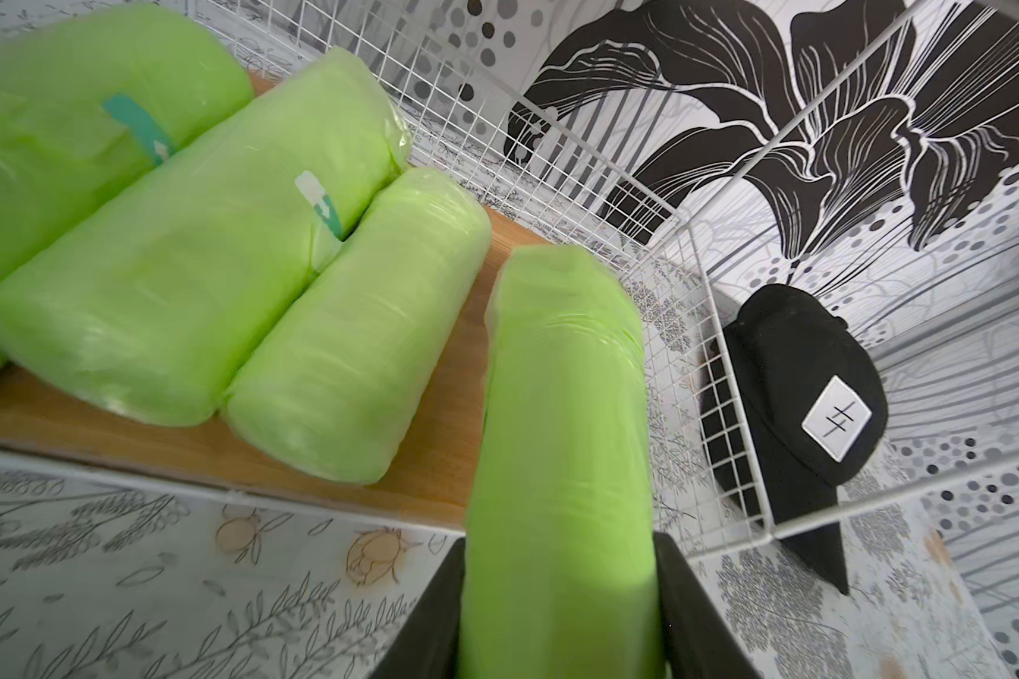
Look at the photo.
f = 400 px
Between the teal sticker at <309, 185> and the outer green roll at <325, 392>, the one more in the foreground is the outer green roll.
